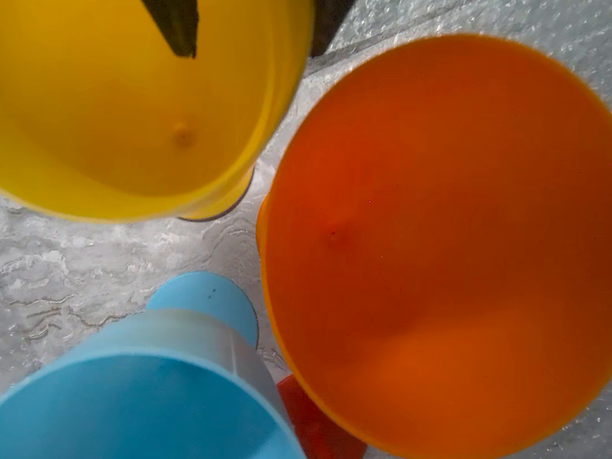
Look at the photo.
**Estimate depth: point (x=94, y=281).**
approximately 219 millimetres

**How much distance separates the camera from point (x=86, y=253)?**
approximately 218 millimetres

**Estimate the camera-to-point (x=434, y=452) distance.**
approximately 86 millimetres

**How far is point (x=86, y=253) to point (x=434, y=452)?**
approximately 214 millimetres

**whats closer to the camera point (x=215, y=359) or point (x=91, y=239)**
point (x=215, y=359)

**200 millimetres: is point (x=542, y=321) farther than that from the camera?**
no

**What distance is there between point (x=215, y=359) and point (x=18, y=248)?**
approximately 210 millimetres

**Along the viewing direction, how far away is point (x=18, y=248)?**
approximately 209 millimetres

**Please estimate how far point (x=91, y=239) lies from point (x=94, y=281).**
approximately 24 millimetres

